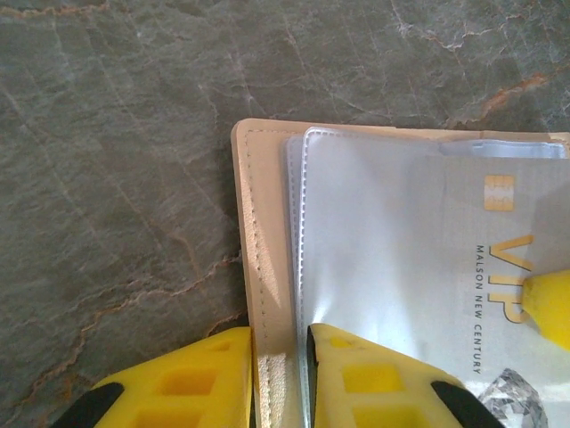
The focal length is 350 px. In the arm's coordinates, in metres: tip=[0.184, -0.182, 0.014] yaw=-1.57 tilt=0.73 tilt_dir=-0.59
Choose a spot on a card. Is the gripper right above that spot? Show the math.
Card: at (480, 259)
Where the gripper would land: (284, 344)
Gap right in the picture ≈ 0.069 m
Gap up in the picture ≈ 0.023 m
Picture right, in the arm's axes = (cos(yaw), sin(yaw)) = (cos(-1.57), sin(-1.57)) = (0.001, -1.000)
Picture up, in the arm's axes = (-sin(yaw), cos(yaw)) = (1.000, 0.001)
Move = gap right × picture right + gap up × picture up = 0.069 × (0.001, -1.000) + 0.023 × (1.000, 0.001) = (0.023, -0.069) m
Goal = tip + move = (0.184, -0.182) + (0.023, -0.069) = (0.207, -0.251) m
Distance to move = √(0.023² + (-0.069)²) = 0.073 m
Lined up (within 0.02 m)? 0.073 ≥ 0.02, so no
